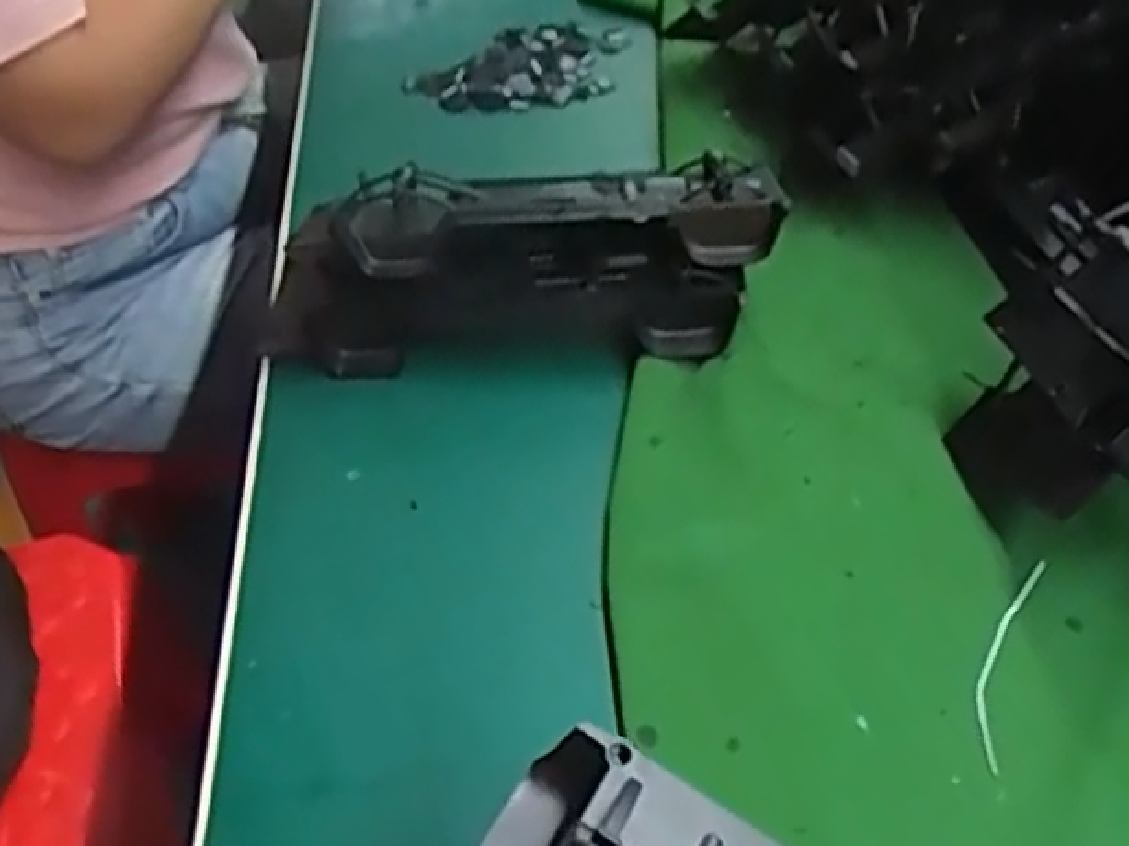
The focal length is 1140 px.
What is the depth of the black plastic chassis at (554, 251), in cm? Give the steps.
Endpoints: (284, 267), (772, 248)
True span ≈ 19.8 cm
Apparent span = √((772 - 284)² + (267 - 248)²) = 488 px
Distance from the camera = focal length × true span / apparent span = 1140 × 19.8 / 488 = 46.3 cm
